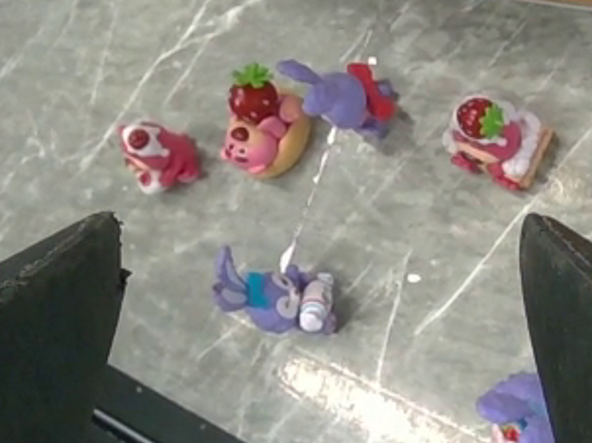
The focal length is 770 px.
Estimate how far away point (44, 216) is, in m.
0.60
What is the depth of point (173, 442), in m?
0.51
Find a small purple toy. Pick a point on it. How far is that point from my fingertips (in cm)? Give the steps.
Where the fingertips would meet: at (318, 234), depth: about 14.9 cm
Small purple toy: at (285, 300), depth: about 44.2 cm
Ahead = object depth - fingertip depth = 44.2 - 14.9 = 29.3 cm
Right of the fingertips: about -2.9 cm
Down from the fingertips: about 7.4 cm
Total distance = sqrt(ahead^2 + right^2 + down^2) = sqrt(29.3^2 + (-2.9)^2 + 7.4^2) = 30.4 cm
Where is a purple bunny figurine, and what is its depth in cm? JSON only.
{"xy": [355, 102], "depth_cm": 45.3}
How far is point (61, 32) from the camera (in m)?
0.63
